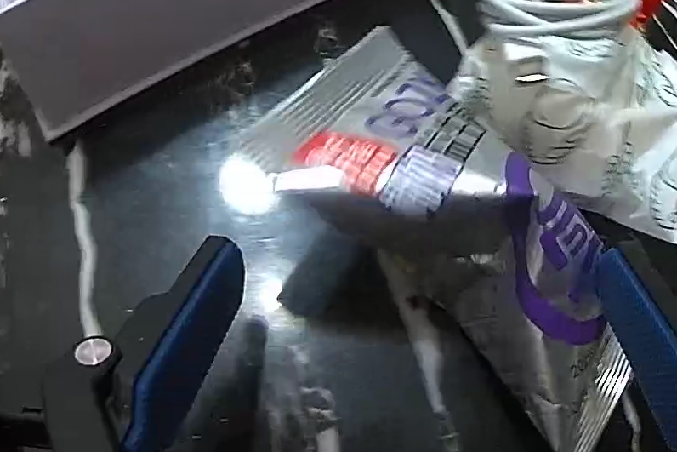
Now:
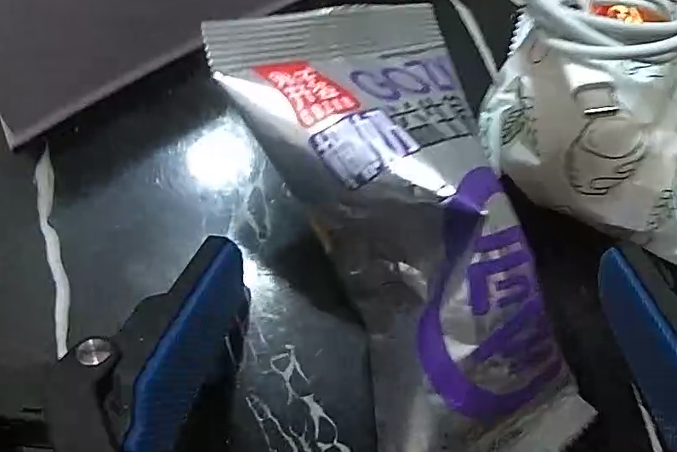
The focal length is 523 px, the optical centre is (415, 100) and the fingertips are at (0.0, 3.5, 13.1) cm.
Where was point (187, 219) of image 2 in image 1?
[207, 199]
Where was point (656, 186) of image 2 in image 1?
[603, 153]
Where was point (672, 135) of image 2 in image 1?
[619, 107]
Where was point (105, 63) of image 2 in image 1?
[132, 66]
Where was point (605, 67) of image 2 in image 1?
[541, 44]
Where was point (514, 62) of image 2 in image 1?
[473, 50]
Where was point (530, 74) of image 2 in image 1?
[485, 59]
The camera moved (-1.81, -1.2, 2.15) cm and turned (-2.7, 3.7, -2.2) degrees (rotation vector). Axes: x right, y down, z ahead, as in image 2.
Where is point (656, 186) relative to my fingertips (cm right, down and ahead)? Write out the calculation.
In image 1: (603, 153)
Lens distortion: too large to triangulate
Depth ≈ 12.4 cm
Right of the camera ≈ 6.2 cm
Down from the camera ≈ 2.2 cm
Offset = (right, down, depth) − fingertips = (6.2, 2.2, 12.4) − (0.0, 3.5, 13.1) = (6.2, -1.3, -0.7) cm
If I closed now, would that point be between the fingertips? no
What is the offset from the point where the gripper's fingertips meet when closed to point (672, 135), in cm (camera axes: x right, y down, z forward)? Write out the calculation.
In image 1: (619, 107)
Lens distortion: too large to triangulate
Depth ≈ 12.7 cm
Right of the camera ≈ 6.8 cm
Down from the camera ≈ 0.9 cm
Offset = (right, down, depth) − fingertips = (6.8, 0.9, 12.7) − (0.0, 3.5, 13.1) = (6.8, -2.6, -0.4) cm
If I closed now, would that point be between the fingertips? no
